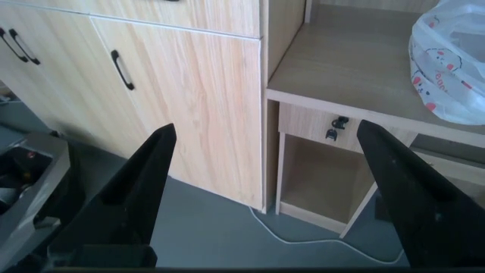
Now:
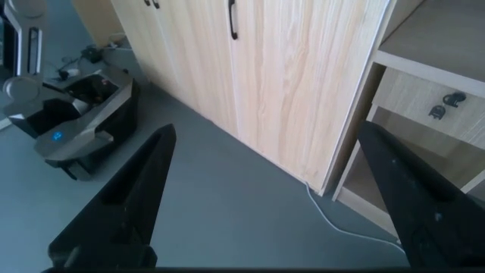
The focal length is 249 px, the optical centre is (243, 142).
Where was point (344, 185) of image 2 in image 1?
[281, 200]
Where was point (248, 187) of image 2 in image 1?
[193, 224]
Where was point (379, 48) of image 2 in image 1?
[267, 87]
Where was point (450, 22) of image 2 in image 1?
[325, 46]
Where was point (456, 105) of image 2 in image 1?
[343, 127]
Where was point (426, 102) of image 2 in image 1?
[321, 127]
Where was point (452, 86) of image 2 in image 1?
[335, 112]
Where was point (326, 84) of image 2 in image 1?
[232, 121]
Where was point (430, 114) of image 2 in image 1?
[327, 136]
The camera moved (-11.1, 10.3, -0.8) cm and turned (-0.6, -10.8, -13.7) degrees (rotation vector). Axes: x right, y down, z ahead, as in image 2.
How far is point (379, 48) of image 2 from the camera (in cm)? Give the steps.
Match in image 1: (267, 87)
Lens distortion: small
Corrected for the turn = (267, 87) rotated by (0.6, 10.8, 13.7) degrees = (329, 95)
Parallax in x = 329 - 379 = -50 px
Pixels from centre = 329 - 243 = 86 px
Depth = (focal length * move right - pixels from centre * move ahead) / parallax = (249 * (-11.1) - 86 * (-0.8)) / (-50) = (-2763.9 - (-68.8)) / (-50) = -2695.1 / (-50) = 53.9 cm
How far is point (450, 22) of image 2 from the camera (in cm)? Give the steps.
Match in image 1: (325, 46)
Lens distortion: small
Corrected for the turn = (325, 46) rotated by (0.6, 10.8, 13.7) degrees = (405, 64)
Parallax in x = 405 - 450 = -45 px
Pixels from centre = 405 - 243 = 162 px
Depth = (focal length * move right - pixels from centre * move ahead) / parallax = (249 * (-11.1) - 162 * (-0.8)) / (-45) = (-2763.9 - (-129.6)) / (-45) = -2634.3 / (-45) = 58.5 cm
